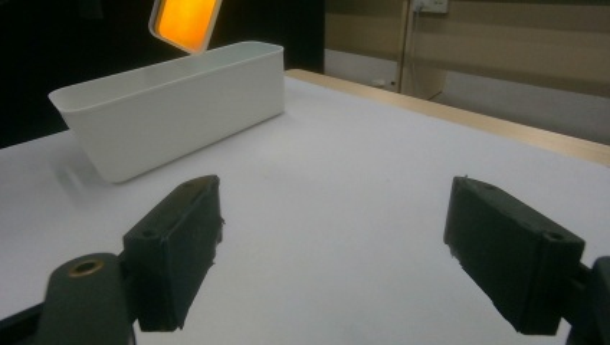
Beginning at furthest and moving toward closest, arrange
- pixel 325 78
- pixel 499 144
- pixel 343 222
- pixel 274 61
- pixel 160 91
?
1. pixel 325 78
2. pixel 274 61
3. pixel 499 144
4. pixel 160 91
5. pixel 343 222

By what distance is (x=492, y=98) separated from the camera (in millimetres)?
2077

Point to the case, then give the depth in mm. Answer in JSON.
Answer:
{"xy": [186, 22], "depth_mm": 359}

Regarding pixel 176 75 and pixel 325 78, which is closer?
pixel 176 75

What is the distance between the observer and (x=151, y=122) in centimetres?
34.1

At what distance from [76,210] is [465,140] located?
0.44 m

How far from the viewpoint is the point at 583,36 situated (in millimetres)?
1203

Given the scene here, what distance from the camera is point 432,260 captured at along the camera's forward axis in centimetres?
24.0

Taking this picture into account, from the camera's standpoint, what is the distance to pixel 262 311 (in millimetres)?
216

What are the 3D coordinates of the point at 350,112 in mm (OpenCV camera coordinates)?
(68, -88, 465)

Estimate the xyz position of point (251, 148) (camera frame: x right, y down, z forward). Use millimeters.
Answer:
(-67, -30, 395)

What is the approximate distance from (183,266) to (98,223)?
28.5 cm

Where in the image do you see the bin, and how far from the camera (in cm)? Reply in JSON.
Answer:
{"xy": [173, 114], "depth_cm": 35.4}

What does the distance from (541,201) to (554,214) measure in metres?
0.02

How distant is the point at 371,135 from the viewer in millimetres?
405

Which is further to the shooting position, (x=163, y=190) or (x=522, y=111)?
(x=522, y=111)

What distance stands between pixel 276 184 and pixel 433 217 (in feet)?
0.51

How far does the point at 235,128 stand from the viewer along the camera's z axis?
420 millimetres

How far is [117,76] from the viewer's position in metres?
0.38
